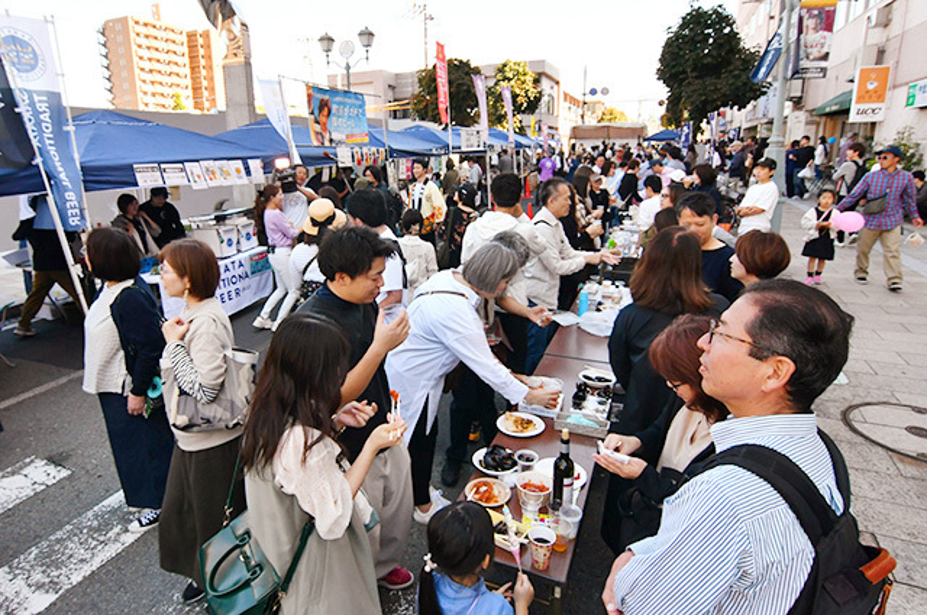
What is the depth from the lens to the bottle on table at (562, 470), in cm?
250.0
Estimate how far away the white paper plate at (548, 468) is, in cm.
276.6
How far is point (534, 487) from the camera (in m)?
2.59
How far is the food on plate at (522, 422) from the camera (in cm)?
326.7
